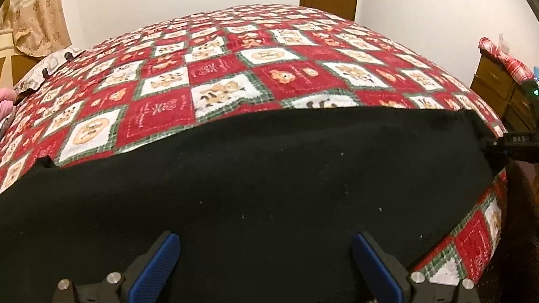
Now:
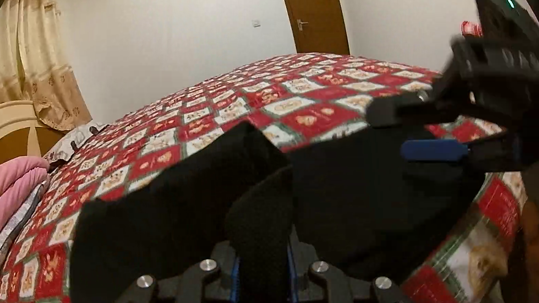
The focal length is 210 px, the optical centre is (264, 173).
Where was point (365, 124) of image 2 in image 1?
[351, 99]
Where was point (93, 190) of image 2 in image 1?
[44, 129]
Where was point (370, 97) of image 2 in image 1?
[365, 71]
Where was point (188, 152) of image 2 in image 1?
[142, 92]
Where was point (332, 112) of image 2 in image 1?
[315, 74]
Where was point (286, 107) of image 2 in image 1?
[265, 57]
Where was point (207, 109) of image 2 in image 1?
[182, 44]
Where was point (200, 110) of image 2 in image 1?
[175, 44]
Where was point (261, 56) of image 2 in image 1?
[260, 1]
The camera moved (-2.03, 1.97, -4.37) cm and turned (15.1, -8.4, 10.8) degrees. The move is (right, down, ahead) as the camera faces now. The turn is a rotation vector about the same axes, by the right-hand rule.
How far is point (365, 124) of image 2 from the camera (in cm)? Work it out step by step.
Match in image 1: (351, 99)
Lens distortion: too large to triangulate
Depth ≈ 25.4 cm
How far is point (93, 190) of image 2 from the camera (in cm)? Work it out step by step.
Match in image 1: (44, 129)
Lens distortion: too large to triangulate
Depth ≈ 30.4 cm
